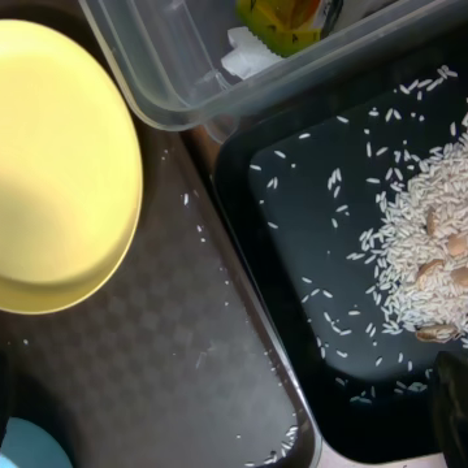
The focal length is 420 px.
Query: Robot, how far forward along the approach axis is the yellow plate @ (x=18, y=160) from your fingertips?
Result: 206 millimetres
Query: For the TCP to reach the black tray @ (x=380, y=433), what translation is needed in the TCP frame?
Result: right by 97 millimetres; down by 140 millimetres; forward by 105 millimetres
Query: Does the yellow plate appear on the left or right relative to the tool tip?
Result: left
